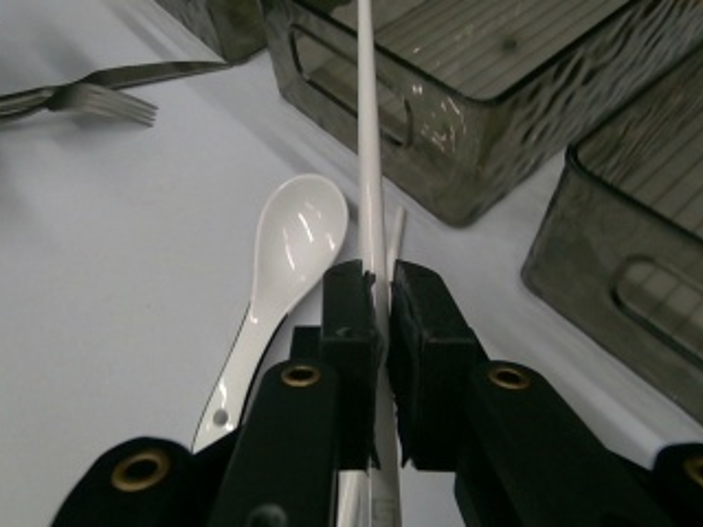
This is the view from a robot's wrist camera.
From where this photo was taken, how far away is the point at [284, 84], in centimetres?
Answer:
I'd say 27.4 cm.
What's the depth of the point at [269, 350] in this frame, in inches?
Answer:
That's 8.1 in.
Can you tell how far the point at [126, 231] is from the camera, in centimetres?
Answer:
24.7 cm, roughly.
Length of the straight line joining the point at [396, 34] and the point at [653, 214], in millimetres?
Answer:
roughly 229 mm
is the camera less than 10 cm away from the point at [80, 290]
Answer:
no
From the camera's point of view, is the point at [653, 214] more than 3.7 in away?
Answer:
yes
